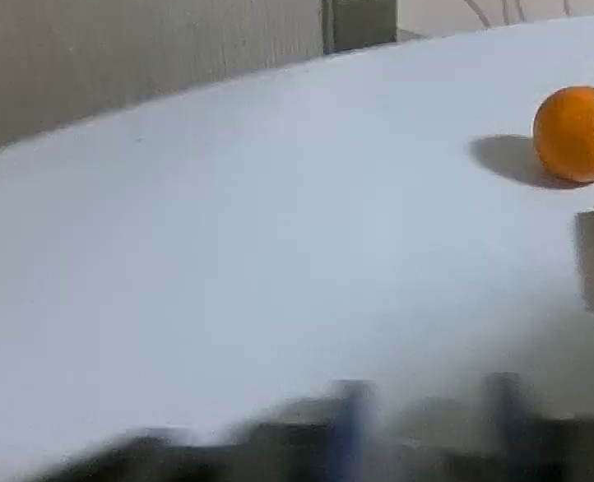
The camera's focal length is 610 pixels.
Relative to the camera, the surface at (239, 22) sits at a depth of 43.0 cm.
The Euclidean distance from the surface at (299, 265) to the surface at (345, 117) measures 11.9 cm.
Relative to the camera, the surface at (345, 117) sits at a depth of 32.2 cm.
From the viewpoint of this photo, the surface at (501, 107) is 31.7 cm away.
The photo places the surface at (155, 226) at a depth of 26.0 cm.
